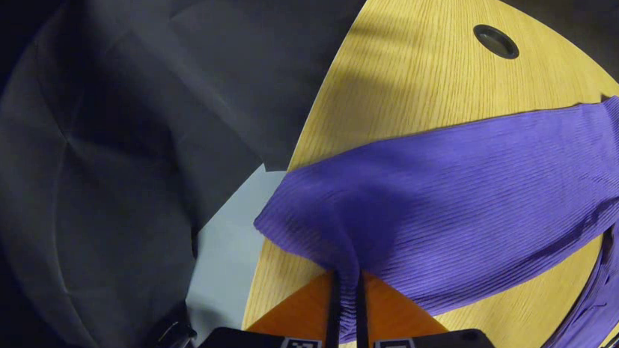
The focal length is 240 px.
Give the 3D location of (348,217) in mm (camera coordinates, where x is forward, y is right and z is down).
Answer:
(151, 25, 32)

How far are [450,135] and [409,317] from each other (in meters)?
0.145

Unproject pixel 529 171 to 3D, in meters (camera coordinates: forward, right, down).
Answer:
(0.139, 0.184, -0.005)

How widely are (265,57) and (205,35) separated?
128 millimetres

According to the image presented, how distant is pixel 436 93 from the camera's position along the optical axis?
0.175 metres

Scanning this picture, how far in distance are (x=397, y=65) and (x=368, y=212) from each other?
152 mm

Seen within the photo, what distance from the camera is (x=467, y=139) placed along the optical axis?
0.154 meters

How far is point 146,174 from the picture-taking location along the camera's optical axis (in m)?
0.460

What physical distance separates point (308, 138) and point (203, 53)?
353 millimetres

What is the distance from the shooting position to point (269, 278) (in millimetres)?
154

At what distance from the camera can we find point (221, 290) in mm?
829

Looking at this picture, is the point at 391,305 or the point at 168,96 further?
the point at 168,96

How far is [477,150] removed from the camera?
0.152m

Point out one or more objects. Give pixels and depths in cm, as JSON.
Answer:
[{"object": "purple ribbed garment", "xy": [465, 195], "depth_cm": 14.5}, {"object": "wooden table", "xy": [421, 75], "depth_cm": 18.2}]

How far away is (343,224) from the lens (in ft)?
0.492

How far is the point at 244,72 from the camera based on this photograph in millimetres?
405

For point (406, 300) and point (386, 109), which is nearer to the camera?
point (406, 300)
